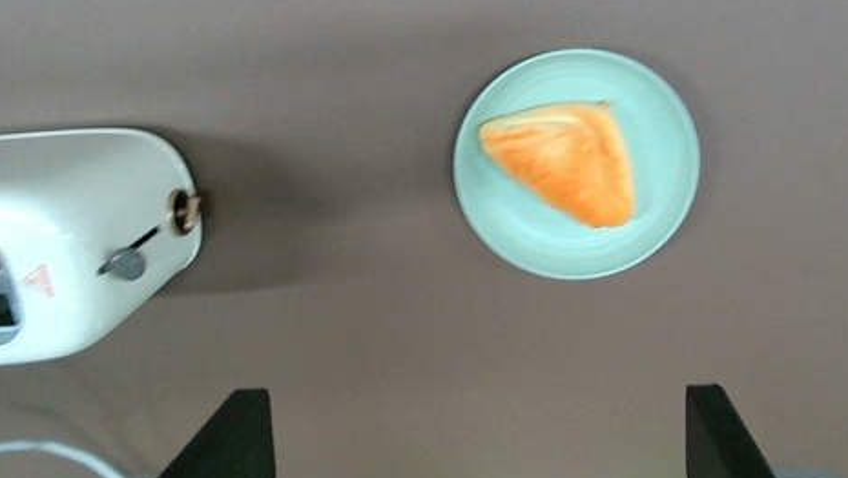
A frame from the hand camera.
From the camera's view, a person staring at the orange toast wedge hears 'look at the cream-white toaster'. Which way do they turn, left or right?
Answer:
left
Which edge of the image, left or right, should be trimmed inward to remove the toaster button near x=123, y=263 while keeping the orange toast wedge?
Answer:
left
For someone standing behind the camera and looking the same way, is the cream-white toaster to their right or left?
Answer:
left
